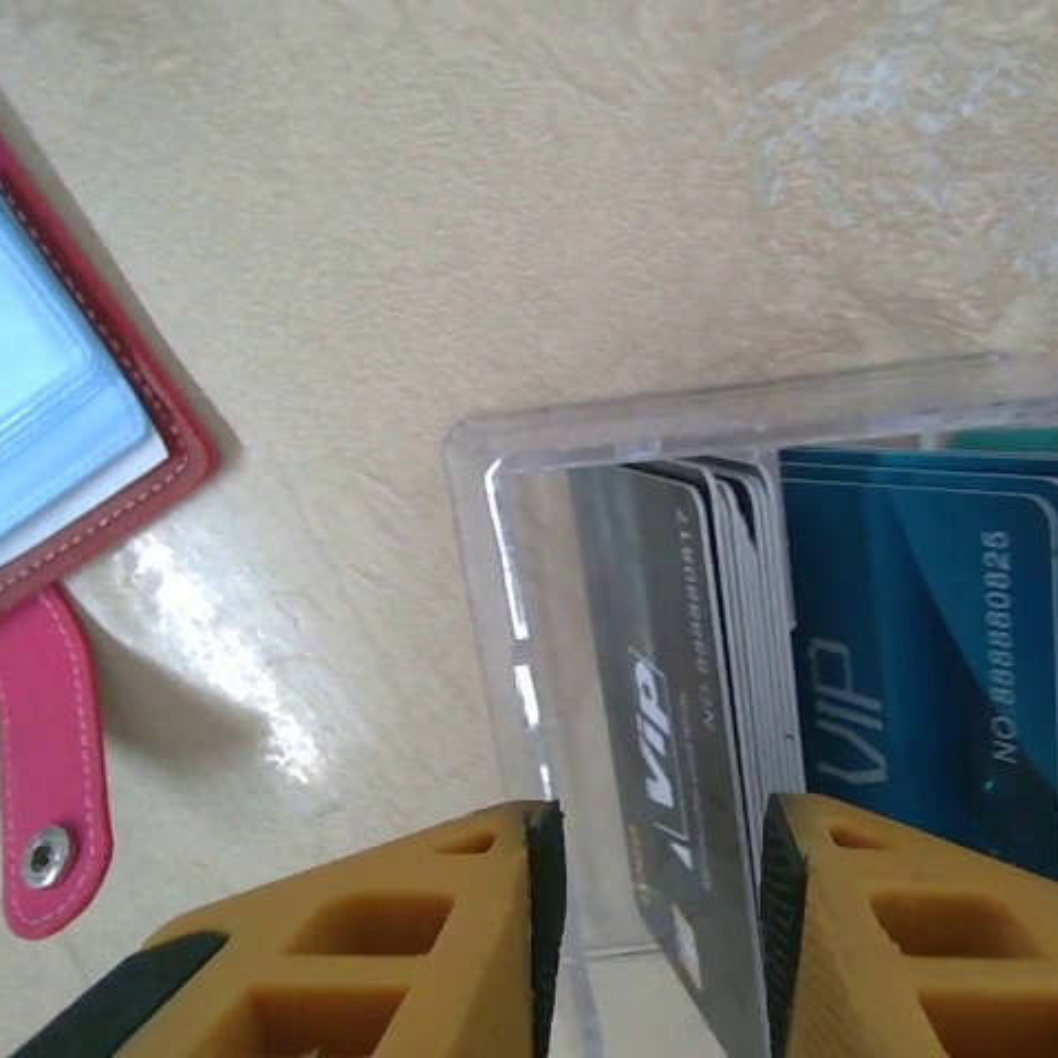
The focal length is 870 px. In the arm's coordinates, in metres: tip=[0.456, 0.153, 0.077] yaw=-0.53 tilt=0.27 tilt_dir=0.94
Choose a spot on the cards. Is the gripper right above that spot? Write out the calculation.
Cards: at (929, 662)
Going straight down, the gripper lands at: (661, 749)
Error right in the image ≈ 0.032 m
Error up in the image ≈ 0.015 m
Image right, in the arm's axes = (cos(yaw), sin(yaw)) = (cos(-0.53), sin(-0.53)) = (0.863, -0.506)
Image up, in the arm's axes = (-sin(yaw), cos(yaw)) = (0.506, 0.863)
Move = error right × image right + error up × image up = 0.032 × (0.863, -0.506) + 0.015 × (0.506, 0.863) = (0.035, -0.003) m
Goal = tip + move = (0.456, 0.153) + (0.035, -0.003) = (0.491, 0.150) m
Length of the move = √(0.035² + (-0.003)²) = 0.035 m
Lined up (within 0.02 m)? 0.035 ≥ 0.02, so no
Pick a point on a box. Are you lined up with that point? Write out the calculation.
Box: at (483, 455)
Going straight down, the gripper lands at: (661, 749)
Error right in the image ≈ -0.030 m
Error up in the image ≈ 0.033 m
Image right, in the arm's axes = (cos(yaw), sin(yaw)) = (cos(-0.53), sin(-0.53)) = (0.863, -0.506)
Image up, in the arm's axes = (-sin(yaw), cos(yaw)) = (0.506, 0.863)
Move = error right × image right + error up × image up = -0.030 × (0.863, -0.506) + 0.033 × (0.506, 0.863) = (-0.009, 0.044) m
Goal = tip + move = (0.456, 0.153) + (-0.009, 0.044) = (0.447, 0.197) m
Length of the move = √((-0.009)² + 0.044²) = 0.045 m
Lined up (within 0.02 m)? 0.045 ≥ 0.02, so no
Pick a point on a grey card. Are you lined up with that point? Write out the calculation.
Grey card: at (675, 638)
Going straight down, the gripper lands at: (661, 749)
Error right in the image ≈ 0.002 m
Error up in the image ≈ 0.016 m
Image right, in the arm's axes = (cos(yaw), sin(yaw)) = (cos(-0.53), sin(-0.53)) = (0.863, -0.506)
Image up, in the arm's axes = (-sin(yaw), cos(yaw)) = (0.506, 0.863)
Move = error right × image right + error up × image up = 0.002 × (0.863, -0.506) + 0.016 × (0.506, 0.863) = (0.010, 0.013) m
Goal = tip + move = (0.456, 0.153) + (0.010, 0.013) = (0.466, 0.166) m
Length of the move = √(0.010² + 0.013²) = 0.016 m
Lined up (within 0.02 m)? 0.016 < 0.02, so yes
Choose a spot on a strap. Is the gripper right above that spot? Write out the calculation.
Strap: at (45, 748)
Going straight down, the gripper lands at: (661, 749)
Error right in the image ≈ -0.108 m
Error up in the image ≈ -0.017 m
Image right, in the arm's axes = (cos(yaw), sin(yaw)) = (cos(-0.53), sin(-0.53)) = (0.863, -0.506)
Image up, in the arm's axes = (-sin(yaw), cos(yaw)) = (0.506, 0.863)
Move = error right × image right + error up × image up = -0.108 × (0.863, -0.506) + (-0.017) × (0.506, 0.863) = (-0.102, 0.040) m
Goal = tip + move = (0.456, 0.153) + (-0.102, 0.040) = (0.354, 0.193) m
Length of the move = √((-0.102)² + 0.040²) = 0.110 m
Lined up (within 0.02 m)? 0.110 ≥ 0.02, so no
